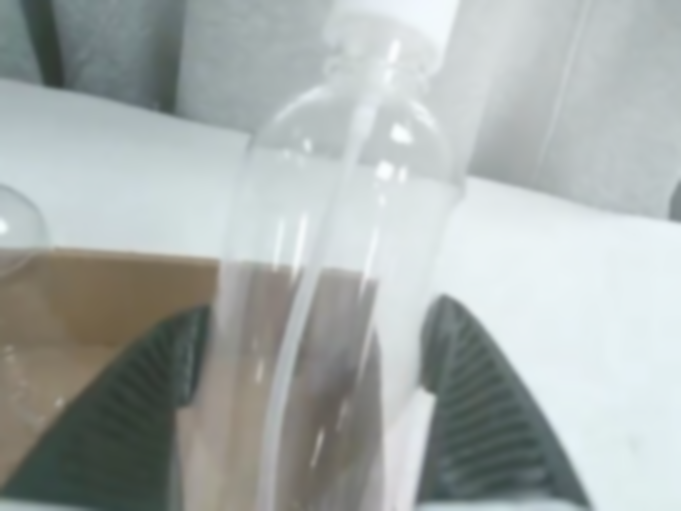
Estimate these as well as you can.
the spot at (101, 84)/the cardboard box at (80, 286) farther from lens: the spot at (101, 84)
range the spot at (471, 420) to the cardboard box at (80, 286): 191 mm
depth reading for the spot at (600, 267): 356 mm
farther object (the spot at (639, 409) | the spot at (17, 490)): the spot at (639, 409)
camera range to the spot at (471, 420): 97 mm
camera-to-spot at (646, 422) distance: 283 mm
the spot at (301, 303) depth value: 117 mm
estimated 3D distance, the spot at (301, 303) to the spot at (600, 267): 282 mm
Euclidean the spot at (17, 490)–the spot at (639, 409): 275 mm
